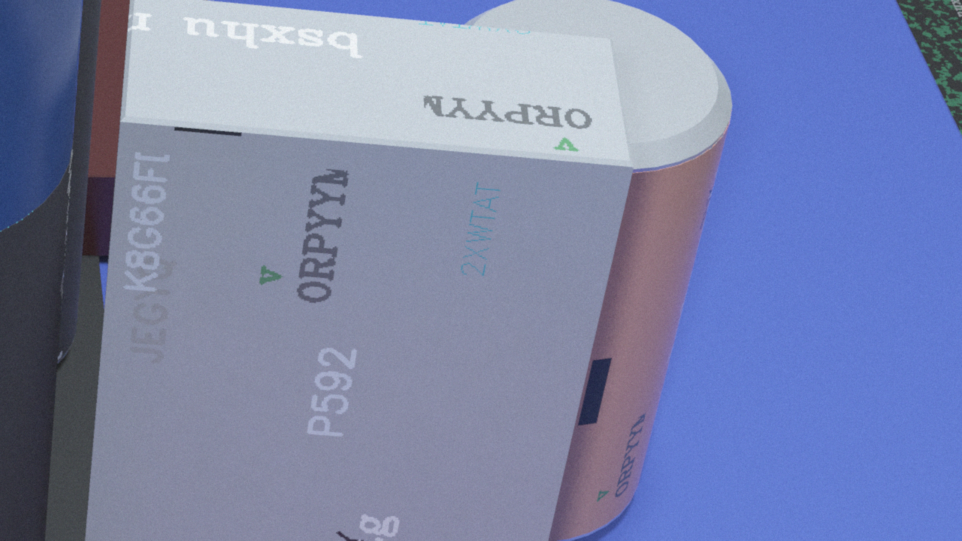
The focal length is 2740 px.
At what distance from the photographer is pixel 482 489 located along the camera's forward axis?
1.823ft

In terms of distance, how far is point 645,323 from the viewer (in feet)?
2.064

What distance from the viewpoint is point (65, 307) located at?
2.218 feet

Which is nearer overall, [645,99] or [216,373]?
[216,373]

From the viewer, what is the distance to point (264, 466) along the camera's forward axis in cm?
54.8

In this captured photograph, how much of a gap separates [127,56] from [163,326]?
0.053 m

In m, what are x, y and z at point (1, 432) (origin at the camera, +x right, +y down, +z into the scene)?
(-0.091, 0.031, 0.523)

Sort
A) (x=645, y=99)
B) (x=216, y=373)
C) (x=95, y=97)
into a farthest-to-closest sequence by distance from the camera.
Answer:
1. (x=95, y=97)
2. (x=645, y=99)
3. (x=216, y=373)

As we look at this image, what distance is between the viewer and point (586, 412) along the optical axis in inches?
25.16

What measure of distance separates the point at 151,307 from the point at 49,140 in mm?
45

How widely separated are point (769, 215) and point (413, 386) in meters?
0.274

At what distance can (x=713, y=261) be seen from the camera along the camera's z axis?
0.770 metres

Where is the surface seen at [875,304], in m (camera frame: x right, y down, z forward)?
(0.110, 0.010, 0.766)

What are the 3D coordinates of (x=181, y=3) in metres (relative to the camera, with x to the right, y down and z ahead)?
(-0.057, -0.051, 0.525)

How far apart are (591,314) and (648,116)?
0.088m

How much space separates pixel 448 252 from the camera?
517 mm

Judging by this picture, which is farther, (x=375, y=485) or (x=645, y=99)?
(x=645, y=99)

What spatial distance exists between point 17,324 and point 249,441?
58 millimetres

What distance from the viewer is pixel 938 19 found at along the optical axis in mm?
2132

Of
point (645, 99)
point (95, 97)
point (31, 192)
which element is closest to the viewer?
point (31, 192)

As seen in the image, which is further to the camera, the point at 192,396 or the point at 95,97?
the point at 95,97

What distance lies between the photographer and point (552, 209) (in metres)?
0.512

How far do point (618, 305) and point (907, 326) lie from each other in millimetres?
165
